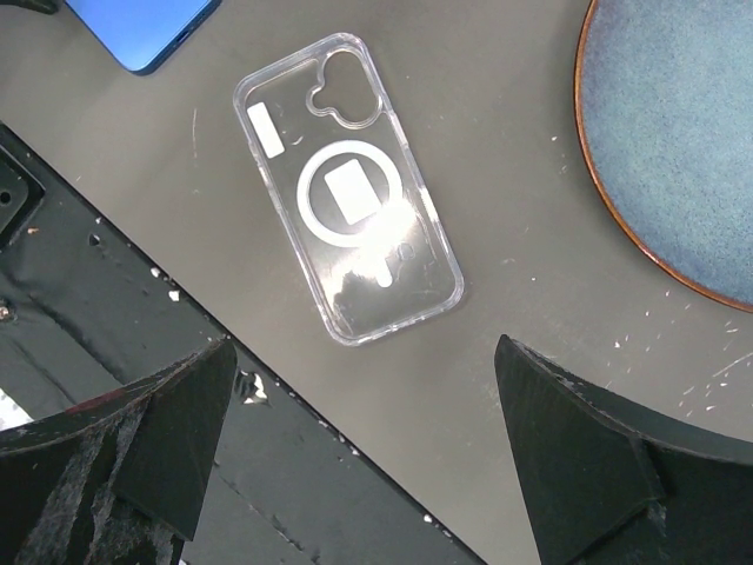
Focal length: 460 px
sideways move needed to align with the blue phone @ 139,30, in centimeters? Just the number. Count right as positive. -12.3
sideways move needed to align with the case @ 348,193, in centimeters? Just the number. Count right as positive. -1.0
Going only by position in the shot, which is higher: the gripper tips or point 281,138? point 281,138
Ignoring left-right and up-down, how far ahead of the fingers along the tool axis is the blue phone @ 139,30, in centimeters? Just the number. 18.4
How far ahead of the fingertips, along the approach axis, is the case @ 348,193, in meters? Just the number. 0.115
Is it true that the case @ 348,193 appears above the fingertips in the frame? yes
